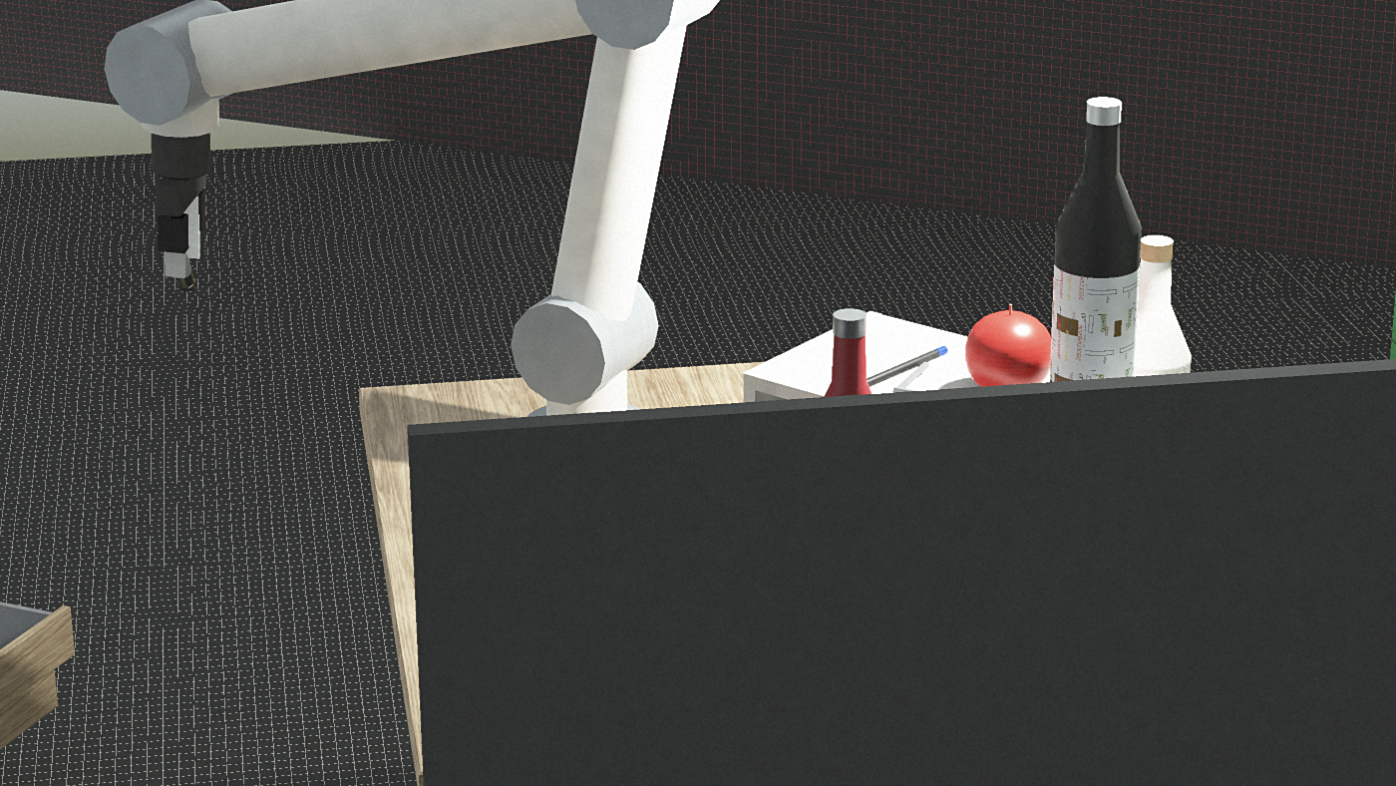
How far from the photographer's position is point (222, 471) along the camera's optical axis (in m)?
5.479

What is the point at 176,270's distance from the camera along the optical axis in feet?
10.873

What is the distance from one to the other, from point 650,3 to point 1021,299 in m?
3.444

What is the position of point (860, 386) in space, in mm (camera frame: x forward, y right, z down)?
(2722, 144, -6)

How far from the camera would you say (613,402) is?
3135 mm

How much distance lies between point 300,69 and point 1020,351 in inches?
32.52

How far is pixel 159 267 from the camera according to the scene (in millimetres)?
6482

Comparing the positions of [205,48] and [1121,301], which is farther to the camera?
[205,48]

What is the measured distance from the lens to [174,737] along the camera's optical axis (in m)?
4.559

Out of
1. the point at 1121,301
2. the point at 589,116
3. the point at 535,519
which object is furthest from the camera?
the point at 589,116

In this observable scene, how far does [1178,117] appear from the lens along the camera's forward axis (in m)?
6.506

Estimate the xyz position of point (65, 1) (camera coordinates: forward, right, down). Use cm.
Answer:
(754.7, -155.5, -96.2)

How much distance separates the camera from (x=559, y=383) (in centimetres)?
310.1

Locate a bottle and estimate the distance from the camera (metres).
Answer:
[1096, 262], 2.719 metres

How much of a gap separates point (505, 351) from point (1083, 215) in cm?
337.9

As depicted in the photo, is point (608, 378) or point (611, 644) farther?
point (608, 378)

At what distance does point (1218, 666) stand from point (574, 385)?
94.5cm

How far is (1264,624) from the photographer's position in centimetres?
232.7
